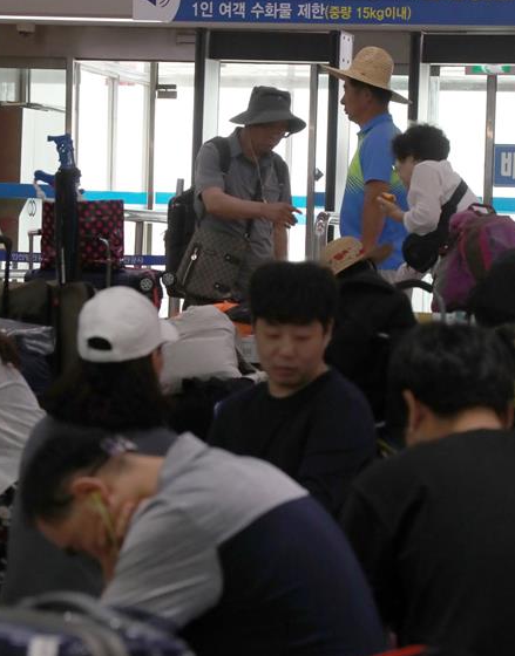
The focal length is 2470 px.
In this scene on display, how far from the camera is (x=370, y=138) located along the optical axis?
937 centimetres

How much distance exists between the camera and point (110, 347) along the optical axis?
5.19 meters

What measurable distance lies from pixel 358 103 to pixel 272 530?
604cm

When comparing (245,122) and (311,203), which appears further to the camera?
(311,203)

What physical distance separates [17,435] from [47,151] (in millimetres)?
14793

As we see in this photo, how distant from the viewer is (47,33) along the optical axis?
21.2m

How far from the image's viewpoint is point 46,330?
9390 millimetres

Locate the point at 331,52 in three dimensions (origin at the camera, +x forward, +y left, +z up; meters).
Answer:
(17.80, -0.53, 1.99)

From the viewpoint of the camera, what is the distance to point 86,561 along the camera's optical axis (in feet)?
15.5

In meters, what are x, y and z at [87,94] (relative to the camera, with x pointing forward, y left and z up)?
(21.59, 1.49, 2.05)

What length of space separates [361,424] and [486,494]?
1.54 m

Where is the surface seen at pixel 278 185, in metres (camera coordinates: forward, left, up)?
(9.85, -0.08, 0.57)

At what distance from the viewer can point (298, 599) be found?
3.55 m

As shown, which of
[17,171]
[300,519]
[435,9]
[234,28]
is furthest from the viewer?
[17,171]

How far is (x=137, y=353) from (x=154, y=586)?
1717mm

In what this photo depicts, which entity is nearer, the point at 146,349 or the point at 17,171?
the point at 146,349

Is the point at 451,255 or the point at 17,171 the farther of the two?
the point at 17,171

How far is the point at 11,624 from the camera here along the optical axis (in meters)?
2.22

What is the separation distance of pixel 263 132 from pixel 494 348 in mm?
5650

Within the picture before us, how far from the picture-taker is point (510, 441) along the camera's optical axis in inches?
150

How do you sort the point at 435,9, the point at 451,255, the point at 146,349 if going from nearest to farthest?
the point at 146,349, the point at 451,255, the point at 435,9

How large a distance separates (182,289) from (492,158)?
9722 millimetres

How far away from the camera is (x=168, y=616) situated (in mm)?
3514
